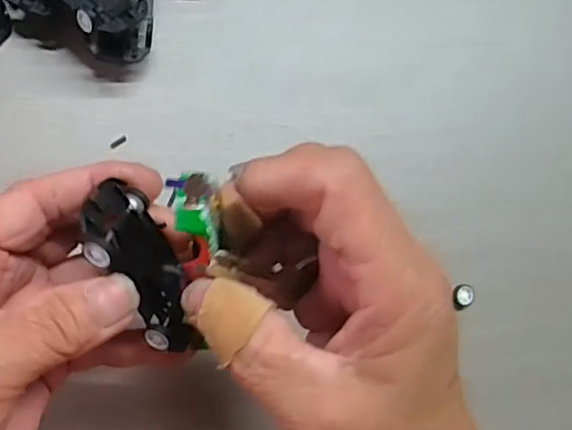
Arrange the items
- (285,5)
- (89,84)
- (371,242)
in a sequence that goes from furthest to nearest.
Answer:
1. (285,5)
2. (89,84)
3. (371,242)

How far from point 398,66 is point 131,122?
138 mm

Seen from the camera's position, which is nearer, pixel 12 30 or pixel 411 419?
pixel 411 419

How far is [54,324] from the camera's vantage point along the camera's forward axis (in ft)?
0.545

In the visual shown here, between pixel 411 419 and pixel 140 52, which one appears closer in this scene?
pixel 411 419

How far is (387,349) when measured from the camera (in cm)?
17.1

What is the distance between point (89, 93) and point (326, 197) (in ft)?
0.513

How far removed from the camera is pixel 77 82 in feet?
0.903

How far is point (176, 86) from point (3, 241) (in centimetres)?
13.7

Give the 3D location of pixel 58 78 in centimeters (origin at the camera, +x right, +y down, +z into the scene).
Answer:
(-10.6, -6.4, 27.3)

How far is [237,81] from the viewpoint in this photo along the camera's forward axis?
0.300m

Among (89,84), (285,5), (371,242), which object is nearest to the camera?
(371,242)

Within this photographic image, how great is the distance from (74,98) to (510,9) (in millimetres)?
230

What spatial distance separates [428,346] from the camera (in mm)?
173

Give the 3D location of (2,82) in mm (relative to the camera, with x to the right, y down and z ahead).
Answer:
(-130, -61, 265)

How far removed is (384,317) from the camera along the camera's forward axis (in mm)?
170

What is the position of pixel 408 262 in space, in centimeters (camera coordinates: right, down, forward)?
(3.2, 1.4, 17.1)

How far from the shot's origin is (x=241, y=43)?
0.303m

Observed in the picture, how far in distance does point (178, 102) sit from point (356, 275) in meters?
0.155

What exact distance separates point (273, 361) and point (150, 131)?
15.3cm

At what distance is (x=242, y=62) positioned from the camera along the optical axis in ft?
0.991

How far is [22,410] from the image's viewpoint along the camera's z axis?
0.609 ft

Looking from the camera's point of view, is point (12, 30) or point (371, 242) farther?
point (12, 30)
